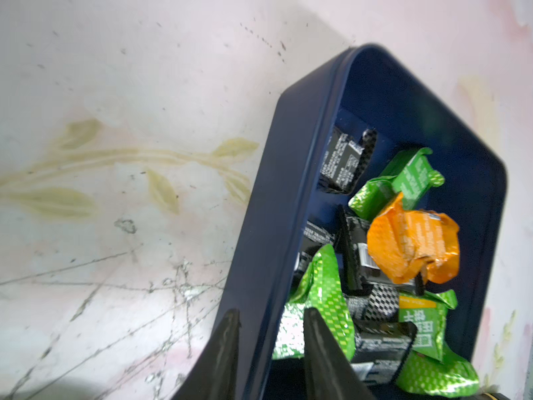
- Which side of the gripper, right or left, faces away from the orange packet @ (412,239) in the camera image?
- left
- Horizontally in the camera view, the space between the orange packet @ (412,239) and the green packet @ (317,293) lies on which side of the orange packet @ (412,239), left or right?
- left
